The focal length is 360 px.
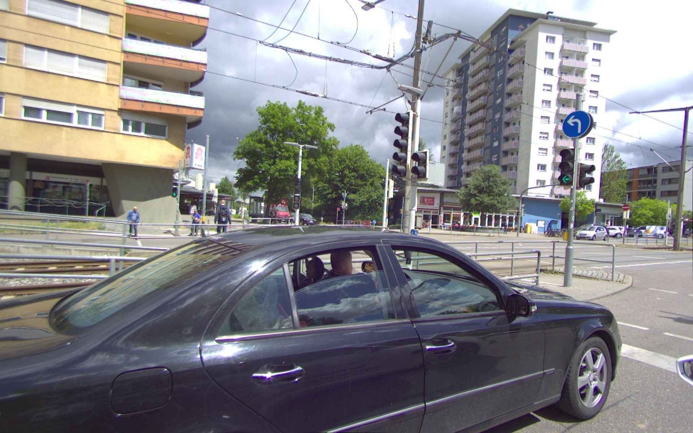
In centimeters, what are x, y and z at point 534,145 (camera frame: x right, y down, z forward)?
(3335, -1278, 6386)

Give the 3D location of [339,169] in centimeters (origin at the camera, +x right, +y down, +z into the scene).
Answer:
(-181, -881, 6525)

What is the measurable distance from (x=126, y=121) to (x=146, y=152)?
2029 millimetres

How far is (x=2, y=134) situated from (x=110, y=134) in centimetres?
497

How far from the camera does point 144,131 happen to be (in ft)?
73.8

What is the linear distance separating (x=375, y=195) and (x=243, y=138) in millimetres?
32971

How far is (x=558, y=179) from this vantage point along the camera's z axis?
806cm

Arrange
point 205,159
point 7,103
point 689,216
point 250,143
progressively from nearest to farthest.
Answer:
point 205,159 < point 7,103 < point 250,143 < point 689,216

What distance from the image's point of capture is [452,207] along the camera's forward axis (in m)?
58.9

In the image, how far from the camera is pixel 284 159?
1097 inches

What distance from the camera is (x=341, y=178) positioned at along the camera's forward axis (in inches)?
2524

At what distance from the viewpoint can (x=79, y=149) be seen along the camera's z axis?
68.7 ft

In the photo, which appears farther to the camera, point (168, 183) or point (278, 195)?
point (278, 195)

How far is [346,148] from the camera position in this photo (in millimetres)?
64959

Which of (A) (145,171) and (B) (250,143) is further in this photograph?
(B) (250,143)

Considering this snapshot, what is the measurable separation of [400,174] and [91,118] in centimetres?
2221

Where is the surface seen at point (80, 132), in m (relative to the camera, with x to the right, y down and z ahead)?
(-15.82, -4.89, 20.92)

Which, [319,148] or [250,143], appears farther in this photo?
[319,148]

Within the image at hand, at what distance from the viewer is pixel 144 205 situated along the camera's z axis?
23425 millimetres

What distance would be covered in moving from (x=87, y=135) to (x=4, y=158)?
20.8ft

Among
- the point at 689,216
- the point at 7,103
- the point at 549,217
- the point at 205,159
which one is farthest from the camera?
the point at 689,216

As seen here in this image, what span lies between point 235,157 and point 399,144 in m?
24.5

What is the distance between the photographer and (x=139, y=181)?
23.4 m
